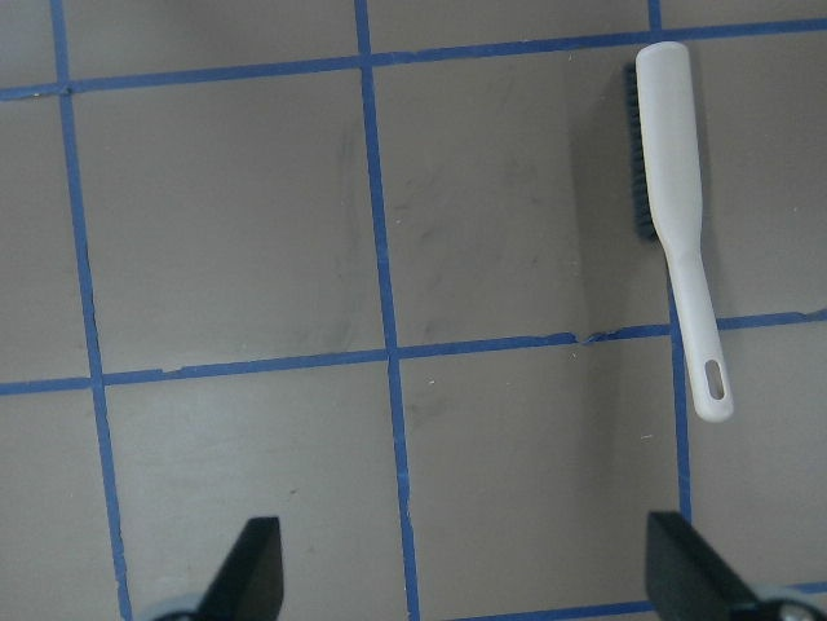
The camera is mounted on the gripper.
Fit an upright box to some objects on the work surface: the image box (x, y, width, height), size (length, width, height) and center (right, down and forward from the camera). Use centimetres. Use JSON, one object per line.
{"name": "white brush", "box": [636, 41, 97, 381], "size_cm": [26.6, 4.0, 8.6], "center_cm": [19.7, -6.1, 44.7]}

